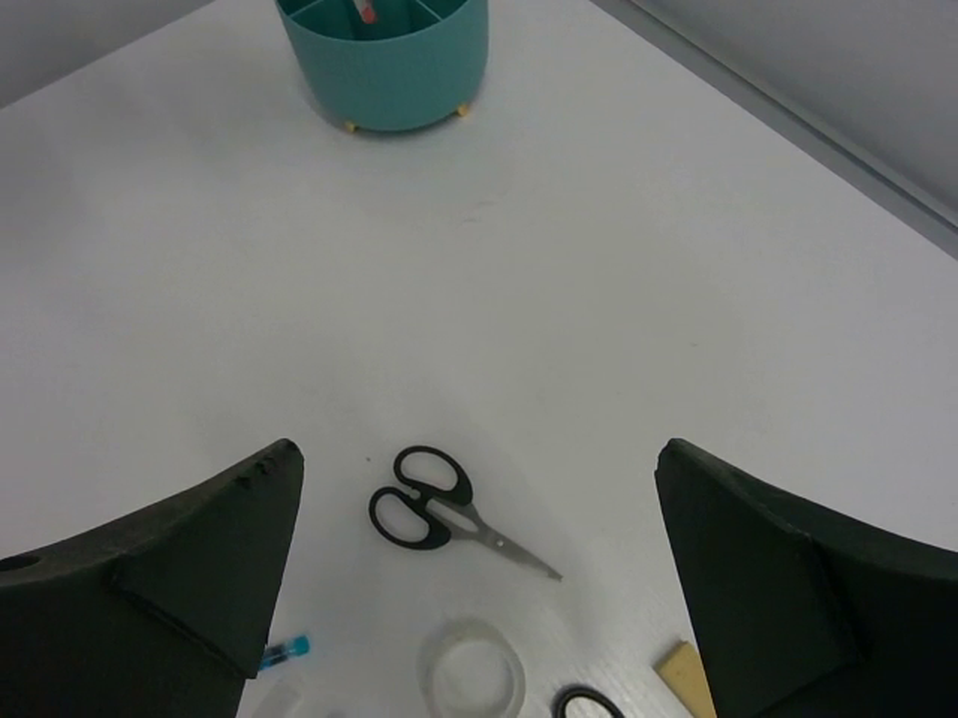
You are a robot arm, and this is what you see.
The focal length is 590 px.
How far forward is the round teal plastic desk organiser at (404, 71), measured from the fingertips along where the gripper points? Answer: Estimated 32.5 cm.
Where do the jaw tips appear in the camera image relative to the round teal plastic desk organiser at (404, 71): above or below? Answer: In the camera image, the jaw tips are below the round teal plastic desk organiser at (404, 71).
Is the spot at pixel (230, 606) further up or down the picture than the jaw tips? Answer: The spot at pixel (230, 606) is further down in the picture.
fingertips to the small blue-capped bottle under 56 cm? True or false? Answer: True.
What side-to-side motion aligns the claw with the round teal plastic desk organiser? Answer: It comes to 5.0 cm left.
